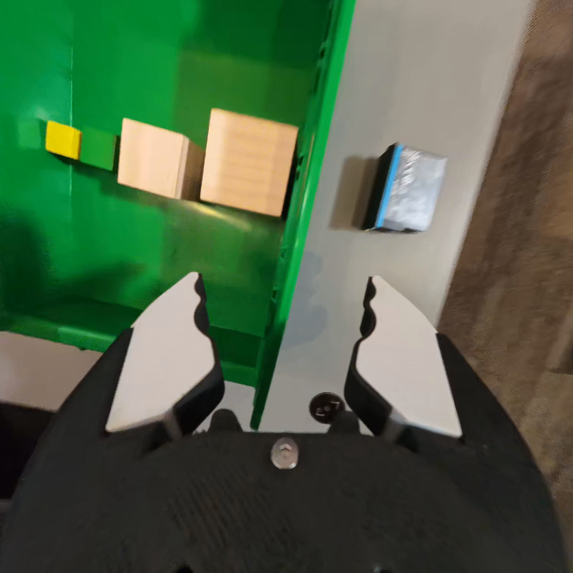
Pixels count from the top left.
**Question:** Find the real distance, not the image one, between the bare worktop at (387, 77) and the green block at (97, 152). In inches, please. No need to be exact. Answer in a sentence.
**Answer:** From the bare worktop at (387, 77) to the green block at (97, 152) it is 8 in.

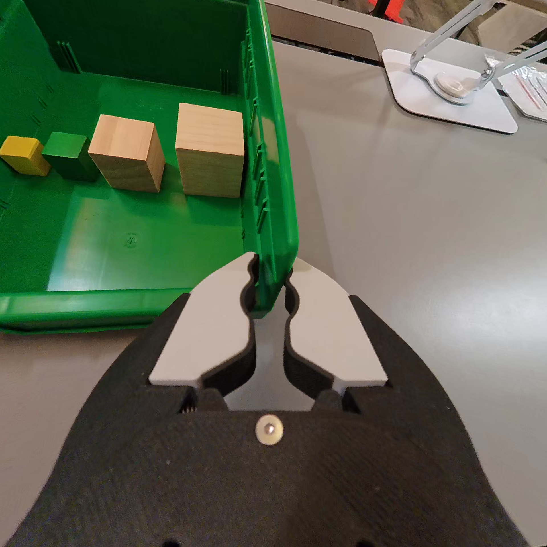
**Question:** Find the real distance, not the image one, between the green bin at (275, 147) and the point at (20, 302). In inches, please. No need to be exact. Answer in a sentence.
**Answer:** From the green bin at (275, 147) to the point at (20, 302) it is 6 in.

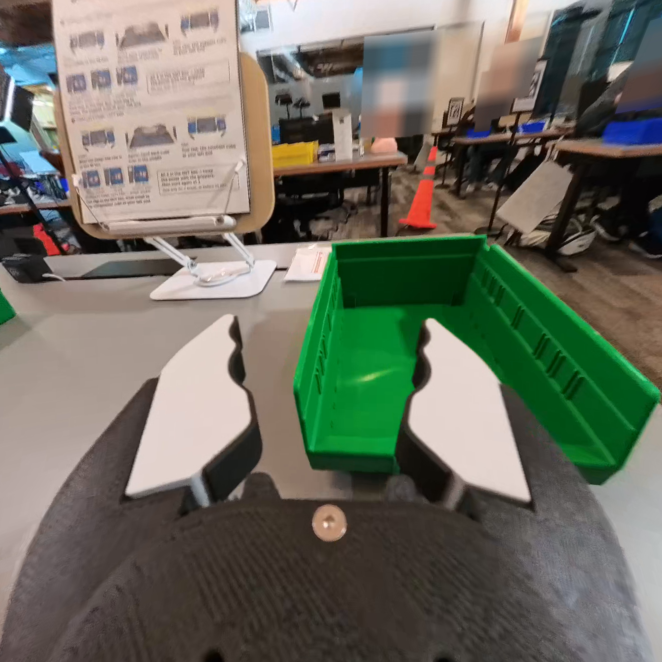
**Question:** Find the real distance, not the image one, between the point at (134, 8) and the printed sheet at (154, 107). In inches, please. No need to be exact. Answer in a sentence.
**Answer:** From the point at (134, 8) to the printed sheet at (154, 107) it is 5 in.

